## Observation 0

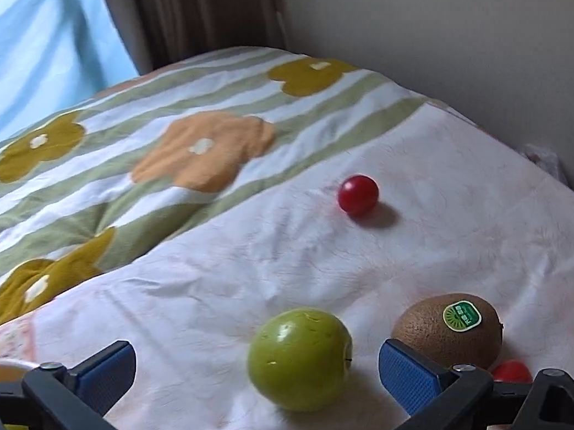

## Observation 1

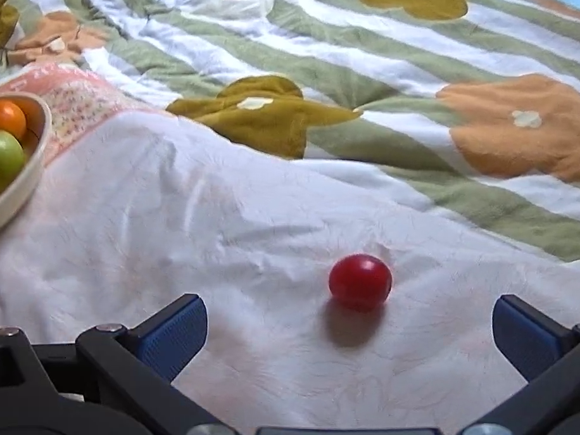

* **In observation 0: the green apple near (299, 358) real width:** 2.1 inches.
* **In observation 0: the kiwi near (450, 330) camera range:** 7.6 inches.
